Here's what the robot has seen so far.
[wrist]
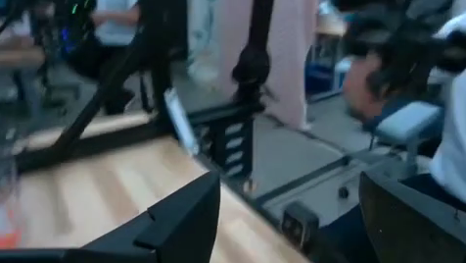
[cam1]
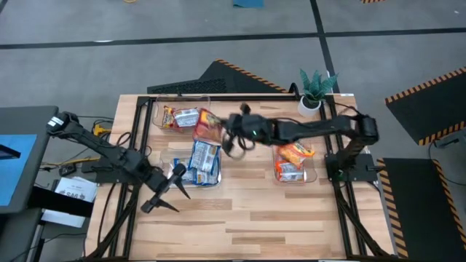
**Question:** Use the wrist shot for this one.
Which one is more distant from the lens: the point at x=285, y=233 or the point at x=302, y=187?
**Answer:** The point at x=302, y=187.

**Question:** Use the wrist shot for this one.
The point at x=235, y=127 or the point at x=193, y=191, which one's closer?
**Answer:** The point at x=193, y=191.

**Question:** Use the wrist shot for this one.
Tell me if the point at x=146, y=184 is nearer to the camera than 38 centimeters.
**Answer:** No.

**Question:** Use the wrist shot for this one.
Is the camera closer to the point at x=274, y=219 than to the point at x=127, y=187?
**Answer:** Yes.

